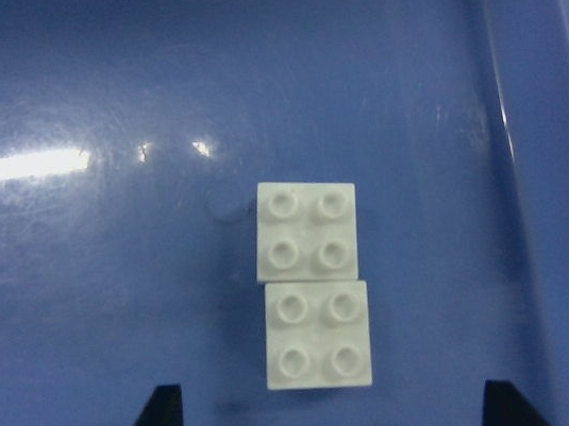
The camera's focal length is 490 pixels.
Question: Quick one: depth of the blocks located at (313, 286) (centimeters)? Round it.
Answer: Depth: 15 centimeters.

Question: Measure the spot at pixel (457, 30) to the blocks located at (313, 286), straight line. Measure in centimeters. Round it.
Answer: ~12 centimeters

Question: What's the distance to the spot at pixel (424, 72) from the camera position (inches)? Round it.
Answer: Depth: 8 inches.

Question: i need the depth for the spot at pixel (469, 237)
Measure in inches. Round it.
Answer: Looks like 7 inches.

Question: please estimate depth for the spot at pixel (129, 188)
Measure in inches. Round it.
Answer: Roughly 7 inches.

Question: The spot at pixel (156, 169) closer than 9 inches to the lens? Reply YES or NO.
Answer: YES

